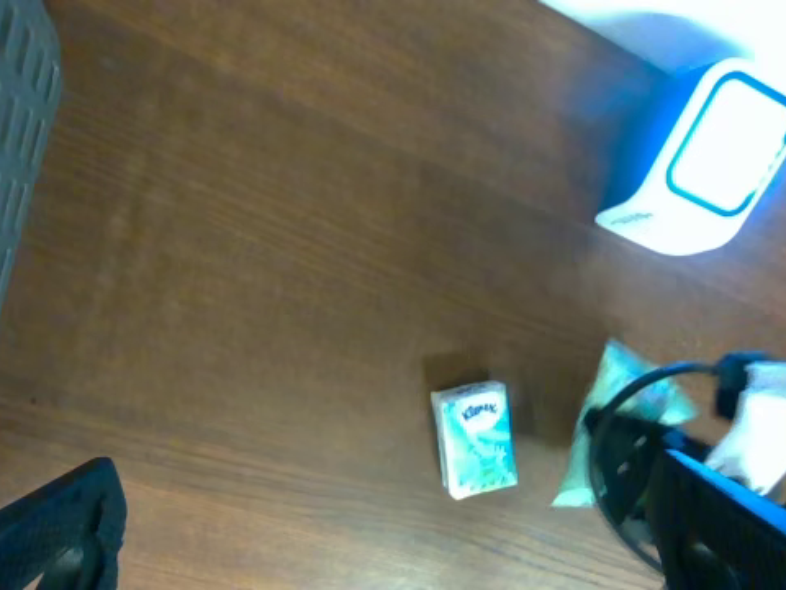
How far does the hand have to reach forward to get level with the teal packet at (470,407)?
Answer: 236 mm
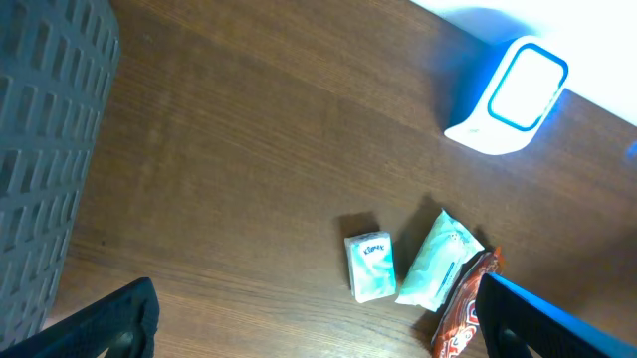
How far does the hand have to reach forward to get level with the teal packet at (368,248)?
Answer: 235 mm
